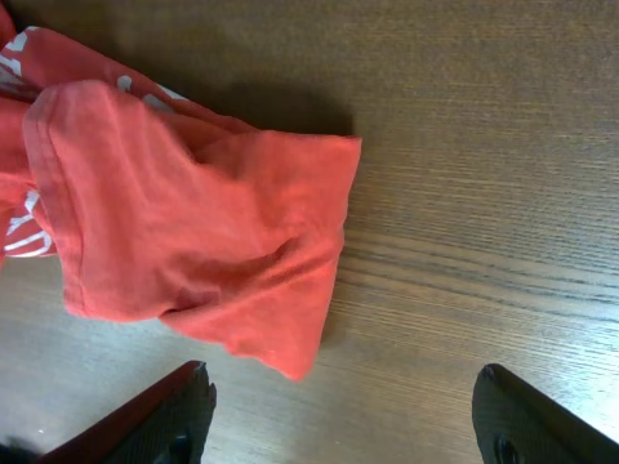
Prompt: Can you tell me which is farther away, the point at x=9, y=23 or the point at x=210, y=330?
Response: the point at x=9, y=23

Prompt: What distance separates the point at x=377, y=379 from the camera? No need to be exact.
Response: about 280 millimeters

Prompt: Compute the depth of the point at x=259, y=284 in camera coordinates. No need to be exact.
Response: about 228 millimeters

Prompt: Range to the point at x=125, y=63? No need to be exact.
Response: about 278 millimeters

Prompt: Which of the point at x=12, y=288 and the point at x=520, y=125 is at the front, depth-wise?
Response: the point at x=520, y=125

